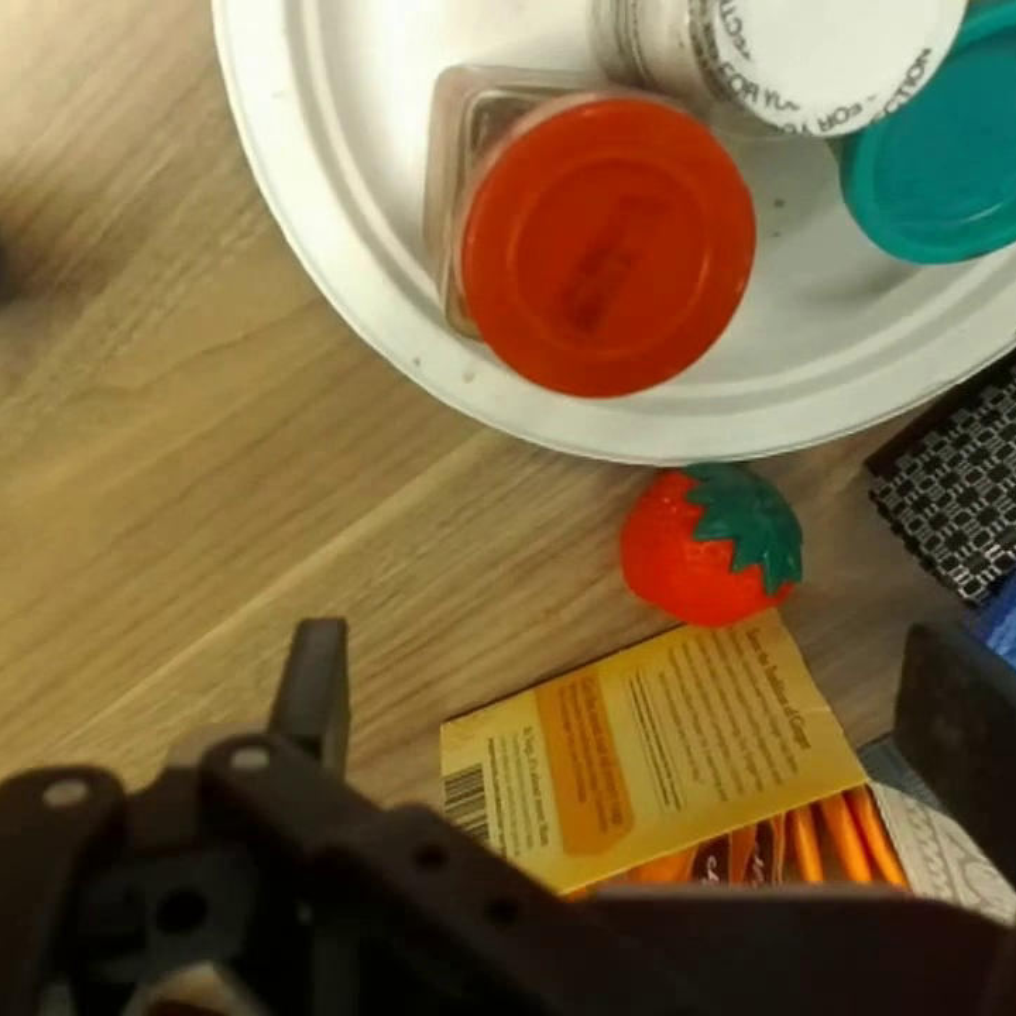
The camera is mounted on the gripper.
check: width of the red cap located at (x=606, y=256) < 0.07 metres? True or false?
true
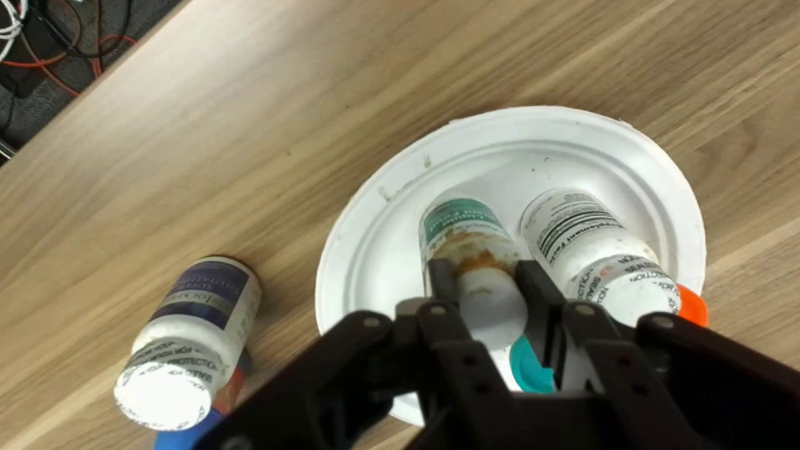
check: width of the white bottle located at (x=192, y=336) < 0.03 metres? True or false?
false
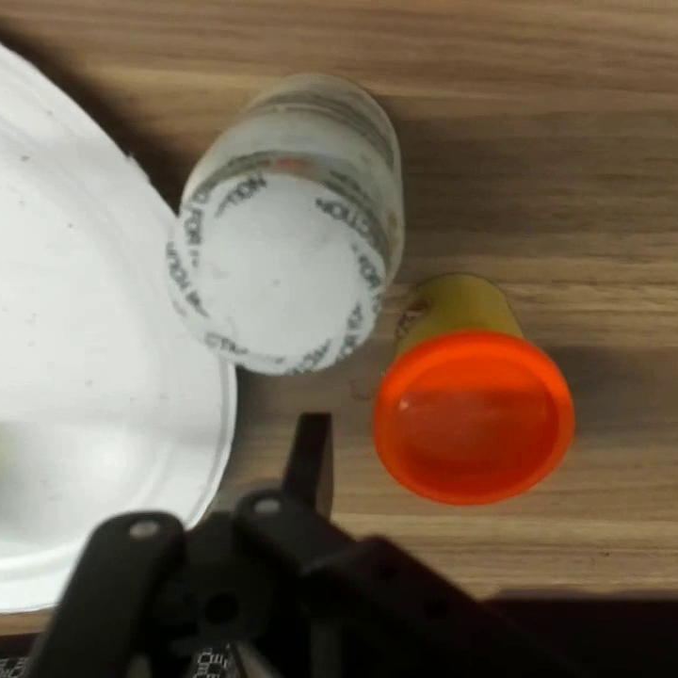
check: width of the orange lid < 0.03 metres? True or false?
false
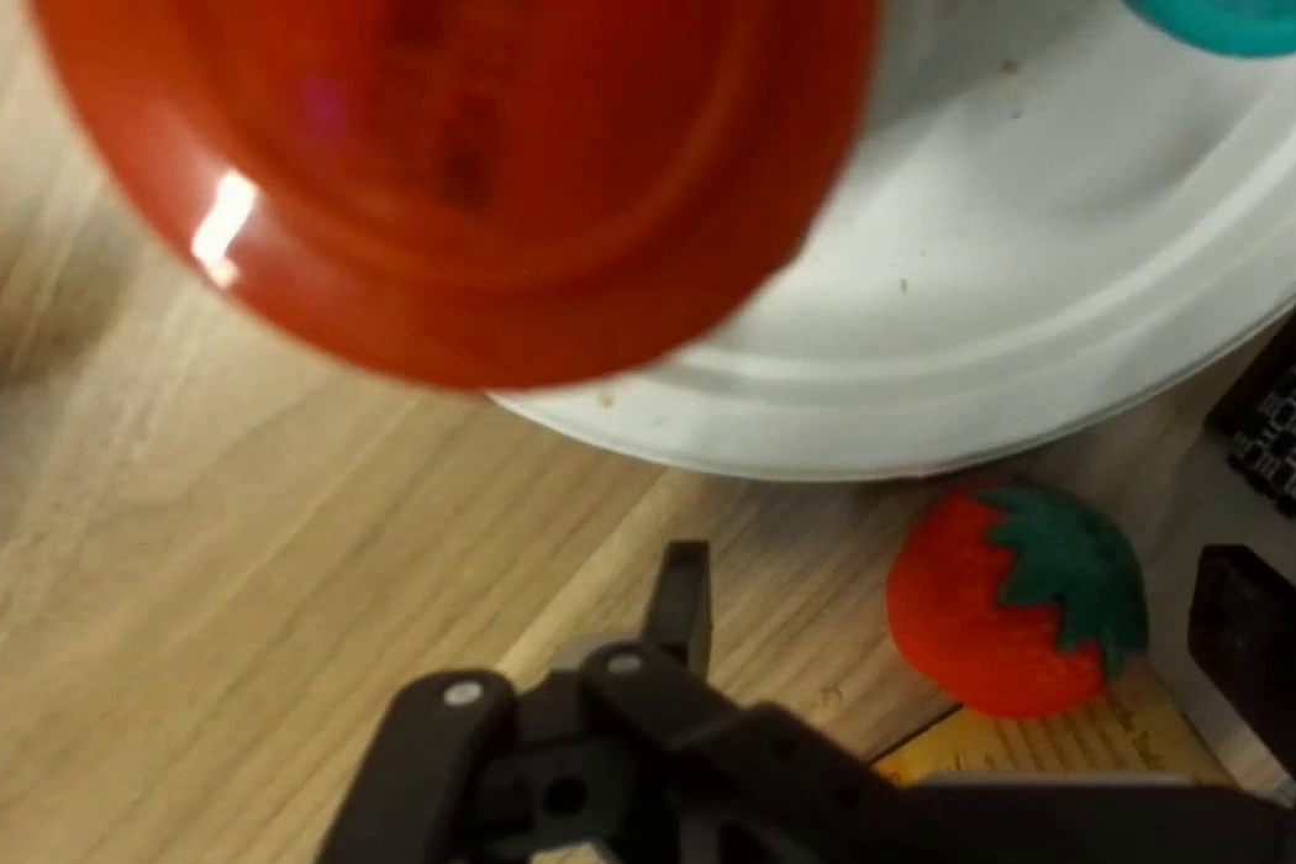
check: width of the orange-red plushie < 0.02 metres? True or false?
false
